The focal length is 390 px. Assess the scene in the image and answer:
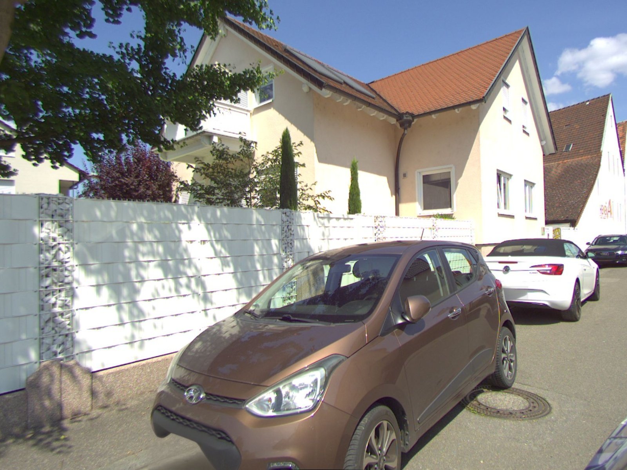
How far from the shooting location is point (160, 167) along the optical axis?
13.8 metres

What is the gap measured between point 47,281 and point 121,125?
11.0 feet

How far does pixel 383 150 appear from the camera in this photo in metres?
12.3

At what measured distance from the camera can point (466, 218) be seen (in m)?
11.2

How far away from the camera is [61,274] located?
11.8 ft

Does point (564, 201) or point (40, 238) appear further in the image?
point (564, 201)

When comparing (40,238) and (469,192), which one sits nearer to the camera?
(40,238)

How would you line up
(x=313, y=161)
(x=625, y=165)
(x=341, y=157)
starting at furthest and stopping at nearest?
(x=625, y=165) → (x=341, y=157) → (x=313, y=161)

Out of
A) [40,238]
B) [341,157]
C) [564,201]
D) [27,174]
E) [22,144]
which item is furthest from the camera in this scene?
[27,174]

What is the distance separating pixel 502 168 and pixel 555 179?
1452 cm

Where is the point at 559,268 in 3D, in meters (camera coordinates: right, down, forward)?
(4.14, 0.55, 6.48)

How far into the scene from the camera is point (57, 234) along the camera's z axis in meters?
3.59

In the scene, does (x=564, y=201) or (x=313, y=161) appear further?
(x=564, y=201)

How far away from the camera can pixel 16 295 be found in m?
3.38

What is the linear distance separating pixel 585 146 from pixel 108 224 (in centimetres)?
2949

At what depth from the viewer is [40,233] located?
138 inches

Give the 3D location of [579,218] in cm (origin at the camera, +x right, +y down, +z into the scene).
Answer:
(1339, -79, 1925)

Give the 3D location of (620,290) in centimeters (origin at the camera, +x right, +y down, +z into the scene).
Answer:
(784, 136, 978)

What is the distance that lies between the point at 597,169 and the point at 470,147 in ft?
54.3

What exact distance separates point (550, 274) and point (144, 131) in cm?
724

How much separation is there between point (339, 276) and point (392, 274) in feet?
2.39

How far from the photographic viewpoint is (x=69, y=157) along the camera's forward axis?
249 inches

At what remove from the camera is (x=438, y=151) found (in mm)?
11857
